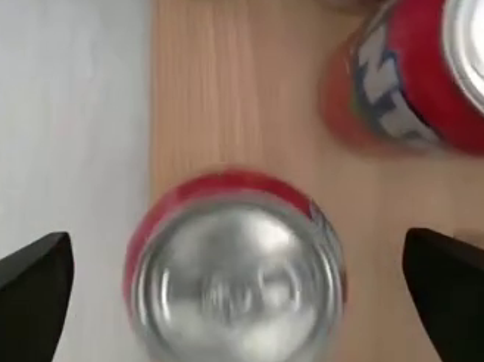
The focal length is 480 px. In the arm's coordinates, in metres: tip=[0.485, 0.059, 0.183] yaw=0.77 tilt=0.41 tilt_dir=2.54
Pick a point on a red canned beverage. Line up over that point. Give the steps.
Red canned beverage: at (234, 270)
Where the gripper would land: (235, 254)
Offset right in the image ~ -0.001 m
Offset up in the image ~ -0.004 m
Image right, in the arm's axes = (cos(yaw), sin(yaw)) = (cos(0.77), sin(0.77)) = (0.718, 0.696)
Image up, in the arm's axes = (-sin(yaw), cos(yaw)) = (-0.696, 0.718)
Move = offset right * image right + offset up * image up = -0.001 * (0.718, 0.696) + (-0.004) * (-0.696, 0.718) = (0.002, -0.004) m
Goal = tip + move = (0.485, 0.059) + (0.002, -0.004) = (0.487, 0.055) m
Length of the move = sqrt(0.002**2 + (-0.004)**2) = 0.004 m
Lined up to begin with (within 0.02 m)? 0.004 < 0.02, so yes
